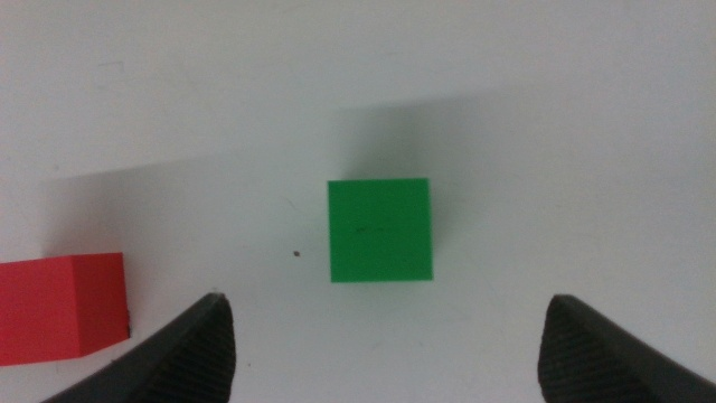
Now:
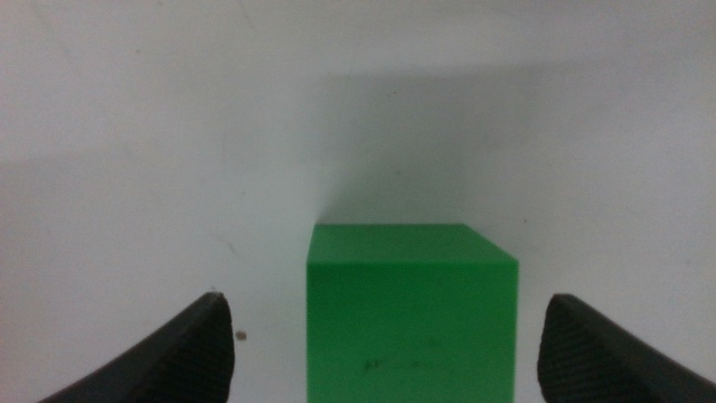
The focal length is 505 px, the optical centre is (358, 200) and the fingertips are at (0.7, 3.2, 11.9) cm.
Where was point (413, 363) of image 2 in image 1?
[379, 228]
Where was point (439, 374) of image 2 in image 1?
[394, 236]
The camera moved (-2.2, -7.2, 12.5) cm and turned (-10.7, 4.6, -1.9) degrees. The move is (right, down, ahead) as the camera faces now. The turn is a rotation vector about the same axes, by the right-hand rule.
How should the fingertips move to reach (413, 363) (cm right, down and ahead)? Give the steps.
Match in image 1: (379, 228)
Lens distortion: small
Corrected for the turn = (379, 228) rotated by (10.7, -4.6, 1.9) degrees = (339, 133)
Disparity in y = 133 - 363 = -230 px
Pixels from centre = 133 - 200 = -67 px
Depth = (focal length * move down - pixels from centre * move ahead) / disparity = (505 * (-7.2) - (-67) * 12.5) / (-230) = (-3636 - (-837.5)) / (-230) = -2798.5 / (-230) = 12.2 cm
Right of the camera = (x - centre x) * depth / focal length = (413 - 358) * 12.2 / 505 = 1.3 cm
Down from the camera = (y - centre y) * depth / focal length = (363 - 200) * 12.2 / 505 = 3.9 cm
Offset = (right, down, depth) - fingertips = (1.3, 3.9, 12.2) - (0.7, 3.2, 11.9) = (0.6, 0.7, 0.3) cm
Is that point where the fingertips would close? yes
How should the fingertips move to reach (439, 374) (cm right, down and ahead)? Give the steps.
Match in image 1: (394, 236)
Lens distortion: small
Corrected for the turn = (394, 236) rotated by (10.7, -4.6, 1.9) degrees = (354, 142)
Disparity in y = 142 - 374 = -232 px
Pixels from centre = 142 - 200 = -58 px
Depth = (focal length * move down - pixels from centre * move ahead) / disparity = (505 * (-7.2) - (-58) * 12.5) / (-232) = (-3636 - (-725)) / (-232) = -2911 / (-232) = 12.5 cm
Right of the camera = (x - centre x) * depth / focal length = (439 - 358) * 12.5 / 505 = 2.0 cm
Down from the camera = (y - centre y) * depth / focal length = (374 - 200) * 12.5 / 505 = 4.3 cm
Offset = (right, down, depth) - fingertips = (2.0, 4.3, 12.5) - (0.7, 3.2, 11.9) = (1.3, 1.1, 0.6) cm
Is that point where the fingertips would close? maybe
